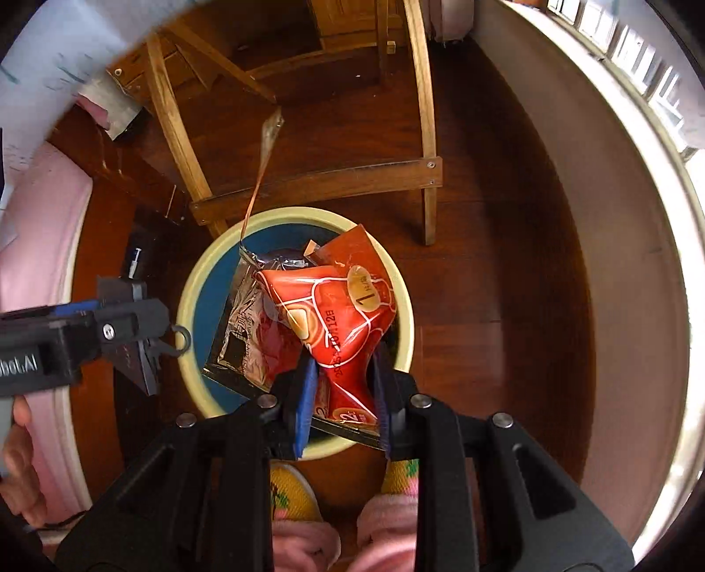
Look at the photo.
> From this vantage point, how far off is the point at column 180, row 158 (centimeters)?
I'd estimate 37.6 cm.
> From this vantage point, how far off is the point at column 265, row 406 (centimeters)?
I'd estimate 7.4 cm.
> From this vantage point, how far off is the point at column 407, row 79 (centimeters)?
I'd estimate 66.1 cm.
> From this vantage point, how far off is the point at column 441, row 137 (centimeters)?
I'd estimate 58.9 cm.
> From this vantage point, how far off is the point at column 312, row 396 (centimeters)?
I'd estimate 9.4 cm.
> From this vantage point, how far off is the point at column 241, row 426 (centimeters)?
I'd estimate 6.4 cm.
